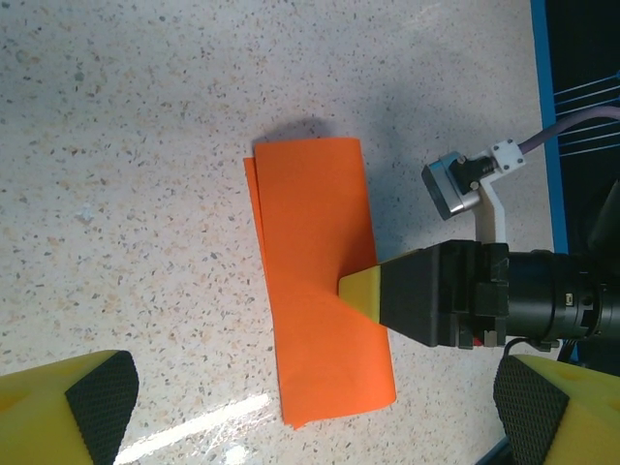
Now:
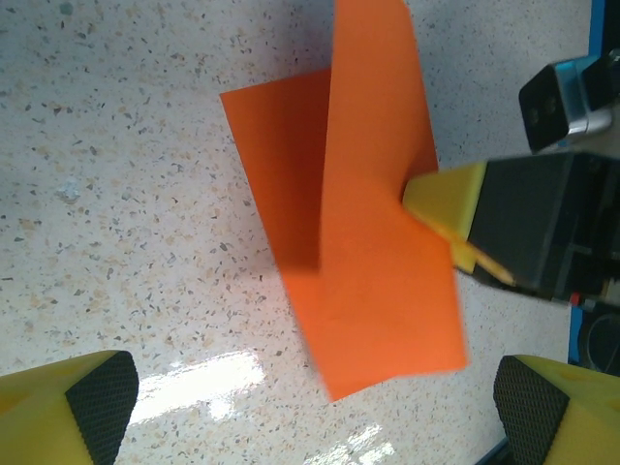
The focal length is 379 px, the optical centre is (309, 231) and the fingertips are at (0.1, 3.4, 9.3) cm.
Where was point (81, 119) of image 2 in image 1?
[93, 158]
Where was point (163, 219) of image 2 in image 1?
[161, 234]
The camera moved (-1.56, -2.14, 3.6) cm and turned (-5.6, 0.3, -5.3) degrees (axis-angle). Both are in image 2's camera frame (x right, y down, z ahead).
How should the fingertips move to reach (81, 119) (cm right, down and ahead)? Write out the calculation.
In image 1: (93, 158)
Lens distortion: small
Without the rotation = (93, 158) rotated by (5.6, -0.3, 5.3) degrees = (94, 98)
Shift in y = 98 - 119 = -21 px
Pixels from centre = 98 - 231 = -133 px
Depth = (focal length * move down - pixels from centre * move ahead) / shift = (379 * (-2.14) - (-133) * 3.6) / (-21) = (-811.06 - (-478.8)) / (-21) = -332.26 / (-21) = 15.8 cm
Right of the camera: about -9.6 cm
Down from the camera: about -4.8 cm
Offset = (right, down, depth) - fingertips = (-9.6, -4.8, 15.8) - (0.1, 3.4, 9.3) = (-9.7, -8.2, 6.5) cm
Between the fingers? no
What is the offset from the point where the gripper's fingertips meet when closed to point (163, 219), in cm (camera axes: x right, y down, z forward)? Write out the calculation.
In image 1: (161, 234)
Lens distortion: small
Without the rotation = (161, 234) rotated by (5.6, -0.3, 5.3) degrees = (160, 183)
Shift in y = 183 - 219 = -36 px
Pixels from centre = 183 - 231 = -48 px
Depth = (focal length * move down - pixels from centre * move ahead) / shift = (379 * (-2.14) - (-48) * 3.6) / (-36) = (-811.06 - (-172.8)) / (-36) = -638.26 / (-36) = 17.7 cm
Right of the camera = (x - centre x) * depth / focal length = (163 - 309) * 17.7 / 379 = -6.8 cm
Down from the camera = (y - centre y) * depth / focal length = (219 - 231) * 17.7 / 379 = -0.6 cm
Offset = (right, down, depth) - fingertips = (-6.8, -0.6, 17.7) - (0.1, 3.4, 9.3) = (-6.9, -4.0, 8.4) cm
Between the fingers? no
